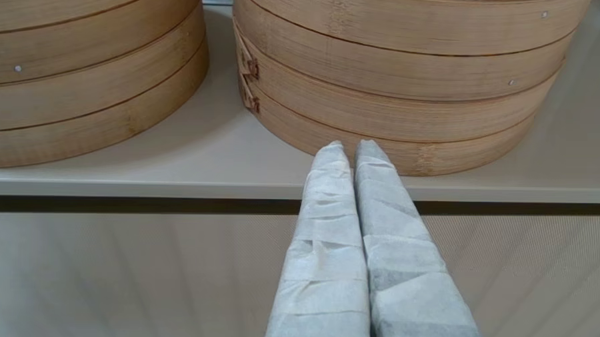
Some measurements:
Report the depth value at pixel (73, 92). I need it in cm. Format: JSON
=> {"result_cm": 29.8}
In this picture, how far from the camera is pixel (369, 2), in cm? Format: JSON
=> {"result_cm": 23.9}
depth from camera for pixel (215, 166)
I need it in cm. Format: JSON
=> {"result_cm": 32.7}
